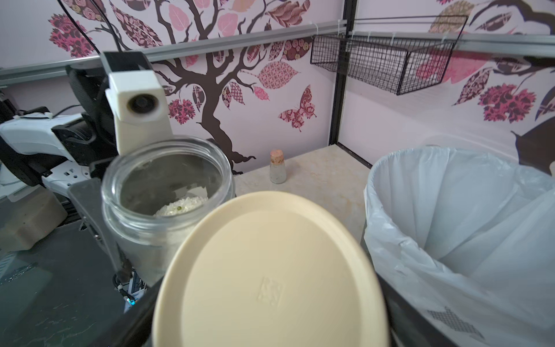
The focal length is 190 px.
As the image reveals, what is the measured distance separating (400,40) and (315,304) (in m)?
0.713

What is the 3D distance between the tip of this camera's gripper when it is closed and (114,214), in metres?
0.099

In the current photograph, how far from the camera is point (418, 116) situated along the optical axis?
0.590 metres

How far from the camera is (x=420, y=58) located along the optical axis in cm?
52.9

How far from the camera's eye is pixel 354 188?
0.691m

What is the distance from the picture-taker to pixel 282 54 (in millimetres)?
687

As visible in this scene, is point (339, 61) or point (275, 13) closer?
point (275, 13)

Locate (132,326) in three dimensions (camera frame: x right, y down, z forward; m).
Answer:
(-0.045, 0.049, 0.063)

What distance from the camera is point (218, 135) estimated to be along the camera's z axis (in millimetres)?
745

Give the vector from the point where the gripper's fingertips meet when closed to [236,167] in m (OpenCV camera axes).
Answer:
(-0.150, -0.049, 0.746)

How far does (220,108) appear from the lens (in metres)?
0.698

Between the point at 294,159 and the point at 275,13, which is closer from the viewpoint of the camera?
the point at 275,13

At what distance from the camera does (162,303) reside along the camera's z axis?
66mm

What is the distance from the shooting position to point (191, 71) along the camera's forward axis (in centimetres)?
61.1

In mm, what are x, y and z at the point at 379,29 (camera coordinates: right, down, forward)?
(344, -405, 612)

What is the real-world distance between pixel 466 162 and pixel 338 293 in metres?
0.407

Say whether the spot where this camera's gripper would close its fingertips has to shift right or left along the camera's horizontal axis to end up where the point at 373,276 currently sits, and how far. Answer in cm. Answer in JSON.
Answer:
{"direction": "right", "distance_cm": 3.7}

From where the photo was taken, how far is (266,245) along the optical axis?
8.0 cm

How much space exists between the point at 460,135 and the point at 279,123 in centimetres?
56.3

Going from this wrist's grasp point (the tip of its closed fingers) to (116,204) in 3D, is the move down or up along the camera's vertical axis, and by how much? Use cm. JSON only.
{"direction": "up", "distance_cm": 3.0}

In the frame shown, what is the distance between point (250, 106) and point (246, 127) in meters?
0.078

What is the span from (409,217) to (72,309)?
0.760 metres

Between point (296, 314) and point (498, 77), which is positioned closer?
point (296, 314)

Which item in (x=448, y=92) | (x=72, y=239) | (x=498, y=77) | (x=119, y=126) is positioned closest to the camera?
(x=119, y=126)

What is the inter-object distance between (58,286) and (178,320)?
2.306 feet

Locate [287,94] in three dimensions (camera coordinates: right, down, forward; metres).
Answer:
(0.068, -0.267, 0.768)

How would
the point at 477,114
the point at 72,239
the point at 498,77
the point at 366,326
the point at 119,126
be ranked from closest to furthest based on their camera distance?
the point at 366,326, the point at 119,126, the point at 498,77, the point at 477,114, the point at 72,239
